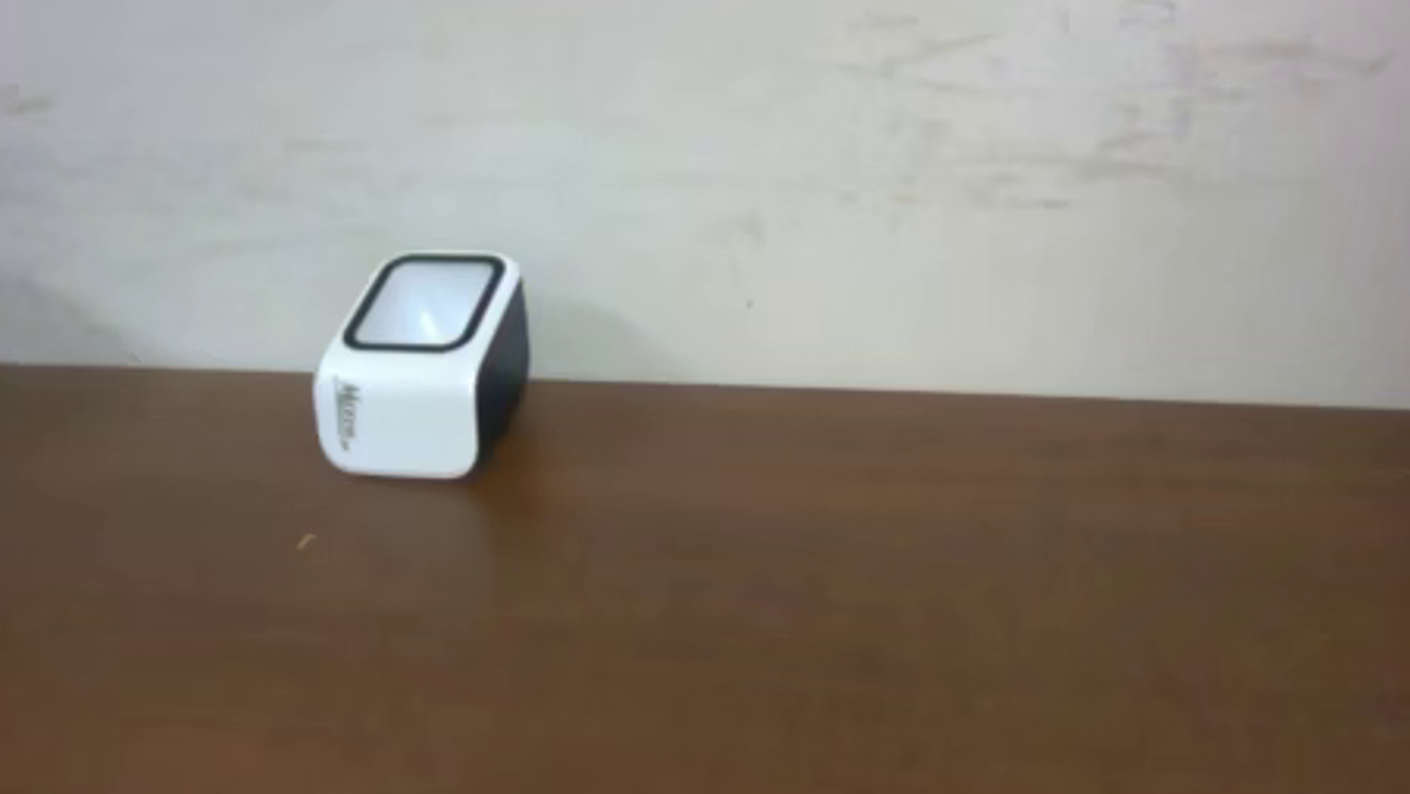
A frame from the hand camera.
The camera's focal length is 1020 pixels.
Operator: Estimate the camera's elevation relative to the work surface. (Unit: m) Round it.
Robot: about 0.25 metres
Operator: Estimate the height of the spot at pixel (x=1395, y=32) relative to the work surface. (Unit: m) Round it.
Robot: about 0.20 metres
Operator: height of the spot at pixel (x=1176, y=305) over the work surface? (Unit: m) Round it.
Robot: about 0.06 metres
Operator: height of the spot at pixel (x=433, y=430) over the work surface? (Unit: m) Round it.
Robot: about 0.03 metres
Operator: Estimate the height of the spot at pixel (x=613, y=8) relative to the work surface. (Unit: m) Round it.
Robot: about 0.22 metres
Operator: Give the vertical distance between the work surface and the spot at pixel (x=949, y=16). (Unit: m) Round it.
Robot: about 0.21 metres
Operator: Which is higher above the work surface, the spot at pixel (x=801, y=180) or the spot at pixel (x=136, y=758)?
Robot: the spot at pixel (x=801, y=180)
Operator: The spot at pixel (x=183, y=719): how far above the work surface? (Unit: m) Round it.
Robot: about 0.00 metres
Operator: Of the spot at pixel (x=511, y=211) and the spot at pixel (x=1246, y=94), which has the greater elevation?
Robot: the spot at pixel (x=1246, y=94)
